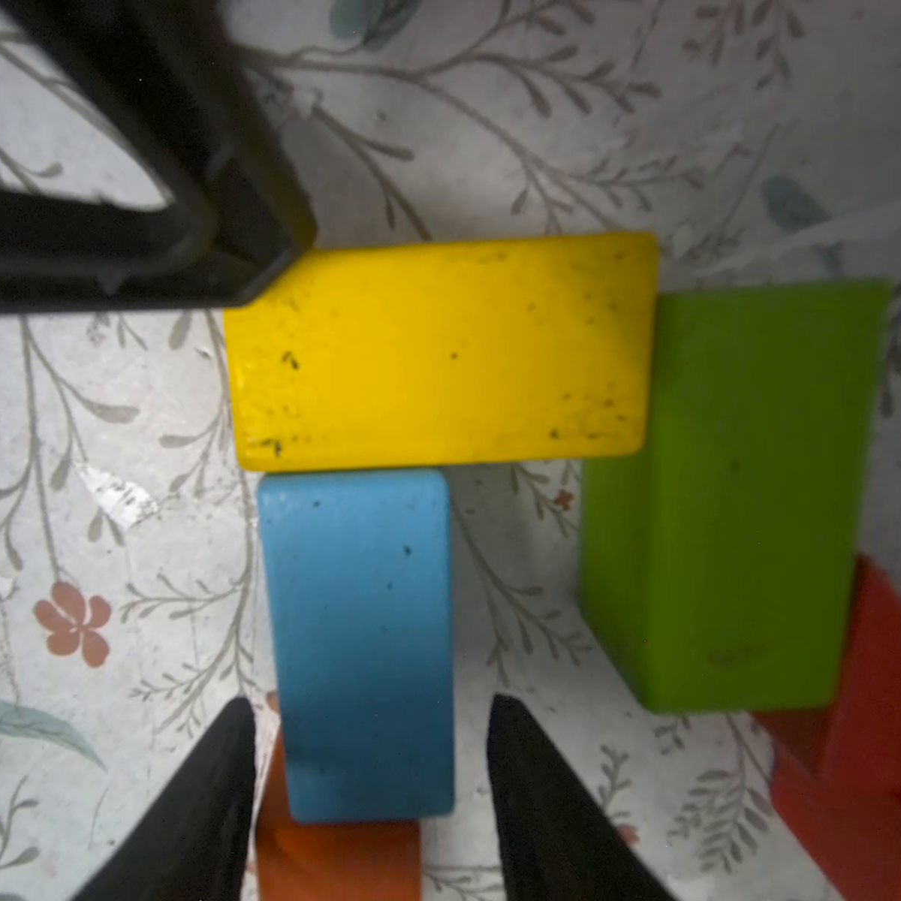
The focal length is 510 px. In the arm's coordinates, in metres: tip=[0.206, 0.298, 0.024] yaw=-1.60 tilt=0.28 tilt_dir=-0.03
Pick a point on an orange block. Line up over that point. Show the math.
Orange block: at (335, 861)
Spot straight below the gripper: (382, 729)
Offset right in the picture ≈ -0.008 m
Offset up in the picture ≈ -0.014 m
Picture right, in the arm's axes = (cos(yaw), sin(yaw)) = (cos(-1.60), sin(-1.60)) = (-0.029, -1.000)
Picture up, in the arm's axes = (-sin(yaw), cos(yaw)) = (1.000, -0.029)
Move = offset right × picture right + offset up × picture up = -0.008 × (-0.029, -1.000) + (-0.014) × (1.000, -0.029) = (-0.014, 0.008) m
New position = tip + move = (0.206, 0.298) + (-0.014, 0.008) = (0.192, 0.306) m
Length of the move = √((-0.014)² + 0.008²) = 0.016 m
Lined up to begin with (within 0.02 m)? 0.016 < 0.02, so yes
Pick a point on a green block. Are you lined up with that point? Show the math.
Green block: at (733, 501)
Spot straight below the gripper: (382, 729)
Offset right in the picture ≈ 0.050 m
Offset up in the picture ≈ 0.046 m
Picture right, in the arm's axes = (cos(yaw), sin(yaw)) = (cos(-1.60), sin(-1.60)) = (-0.029, -1.000)
Picture up, in the arm's axes = (-sin(yaw), cos(yaw)) = (1.000, -0.029)
Move = offset right × picture right + offset up × picture up = 0.050 × (-0.029, -1.000) + 0.046 × (1.000, -0.029) = (0.045, -0.051) m
New position = tip + move = (0.206, 0.298) + (0.045, -0.051) = (0.251, 0.247) m
Length of the move = √(0.045² + (-0.051)²) = 0.068 m
Lined up (within 0.02 m)? 0.068 ≥ 0.02, so no
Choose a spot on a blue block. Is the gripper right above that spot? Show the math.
Blue block: at (354, 625)
Spot straight below the gripper: (382, 729)
Offset right in the picture ≈ -0.004 m
Offset up in the picture ≈ 0.028 m
Picture right, in the arm's axes = (cos(yaw), sin(yaw)) = (cos(-1.60), sin(-1.60)) = (-0.029, -1.000)
Picture up, in the arm's axes = (-sin(yaw), cos(yaw)) = (1.000, -0.029)
Move = offset right × picture right + offset up × picture up = -0.004 × (-0.029, -1.000) + 0.028 × (1.000, -0.029) = (0.028, 0.003) m
New position = tip + move = (0.206, 0.298) + (0.028, 0.003) = (0.234, 0.301) m
Length of the move = √(0.028² + 0.003²) = 0.028 m
Lined up (within 0.02 m)? 0.028 ≥ 0.02, so no
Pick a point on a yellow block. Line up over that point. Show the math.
Yellow block: at (441, 351)
Spot straight below the gripper: (382, 729)
Offset right in the picture ≈ 0.008 m
Offset up in the picture ≈ 0.066 m
Picture right, in the arm's axes = (cos(yaw), sin(yaw)) = (cos(-1.60), sin(-1.60)) = (-0.029, -1.000)
Picture up, in the arm's axes = (-sin(yaw), cos(yaw)) = (1.000, -0.029)
Move = offset right × picture right + offset up × picture up = 0.008 × (-0.029, -1.000) + 0.066 × (1.000, -0.029) = (0.066, -0.010) m
New position = tip + move = (0.206, 0.298) + (0.066, -0.010) = (0.272, 0.288) m
Length of the move = √(0.066² + (-0.010)²) = 0.067 m
Lined up to begin with (within 0.02 m)? 0.067 ≥ 0.02, so no
